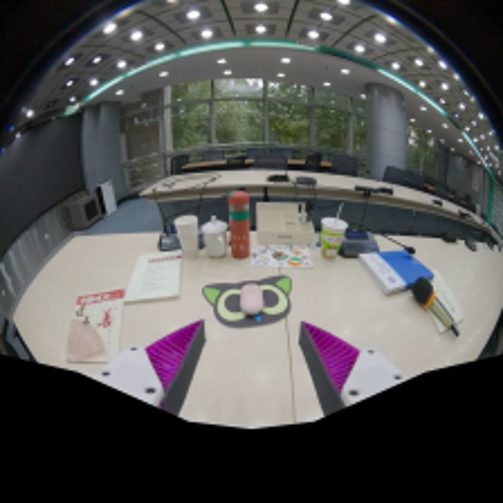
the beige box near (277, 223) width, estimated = 21.5 cm
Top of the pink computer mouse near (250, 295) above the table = 4.0 cm
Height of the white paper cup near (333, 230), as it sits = 13.4 cm
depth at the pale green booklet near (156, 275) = 57.9 cm
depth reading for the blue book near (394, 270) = 54.3 cm
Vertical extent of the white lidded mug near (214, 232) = 12.1 cm
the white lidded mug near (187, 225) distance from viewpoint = 60.1 cm
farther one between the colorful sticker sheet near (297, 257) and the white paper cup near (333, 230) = The colorful sticker sheet
